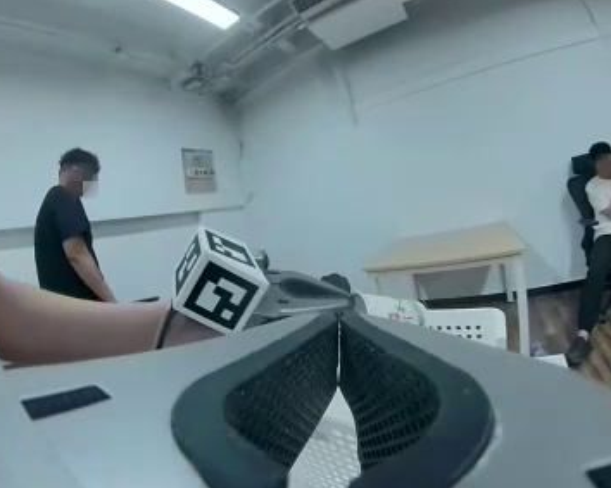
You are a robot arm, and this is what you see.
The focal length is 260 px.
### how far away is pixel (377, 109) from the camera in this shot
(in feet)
7.7 feet

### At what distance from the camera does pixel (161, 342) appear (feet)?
0.9 feet

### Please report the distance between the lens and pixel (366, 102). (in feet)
7.8 feet

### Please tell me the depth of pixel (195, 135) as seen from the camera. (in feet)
9.9 feet

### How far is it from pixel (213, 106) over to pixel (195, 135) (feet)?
1.8 feet

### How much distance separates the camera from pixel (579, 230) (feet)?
5.0 feet

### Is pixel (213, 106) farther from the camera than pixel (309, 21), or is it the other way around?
pixel (213, 106)

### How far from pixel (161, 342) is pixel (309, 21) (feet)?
8.4 feet

